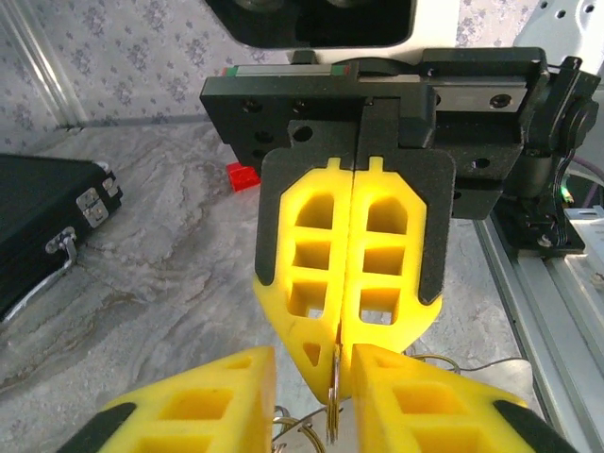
The point at (552, 110) has a depth from the camera of 31 cm.
In camera coordinates, the point at (394, 75) has a depth of 11 cm.
In camera coordinates, the point at (13, 276) has a depth of 35 cm.
The image puts the point at (582, 176) at a depth of 44 cm.
In this image, the depth of the point at (272, 215) is roughly 10 cm.
In the comparison between the point at (171, 105) and the point at (76, 357), the closer to the camera is the point at (76, 357).
The distance separating the point at (76, 357) and the point at (582, 176) is roughly 57 cm.
A string stretched from the point at (13, 276) to the point at (552, 110) would measure 51 cm.
